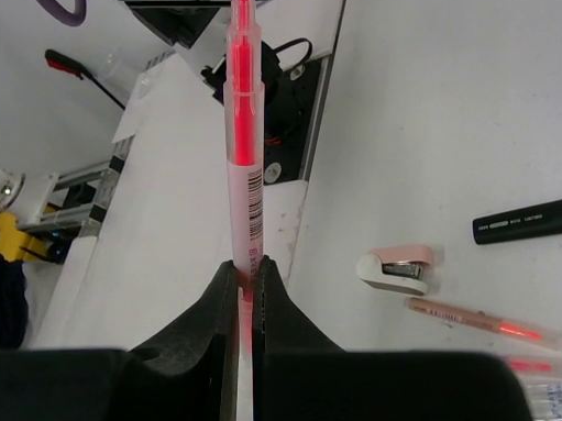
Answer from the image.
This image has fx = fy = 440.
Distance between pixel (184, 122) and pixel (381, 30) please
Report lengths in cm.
approximately 40.3 centimeters
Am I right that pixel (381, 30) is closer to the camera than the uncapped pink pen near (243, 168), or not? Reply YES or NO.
NO
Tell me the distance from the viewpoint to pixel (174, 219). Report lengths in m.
approximately 0.701 meters
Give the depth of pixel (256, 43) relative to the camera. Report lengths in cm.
approximately 10.4 centimeters
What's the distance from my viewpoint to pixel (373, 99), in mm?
approximately 533 millimeters
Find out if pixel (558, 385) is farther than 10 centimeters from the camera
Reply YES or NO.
YES
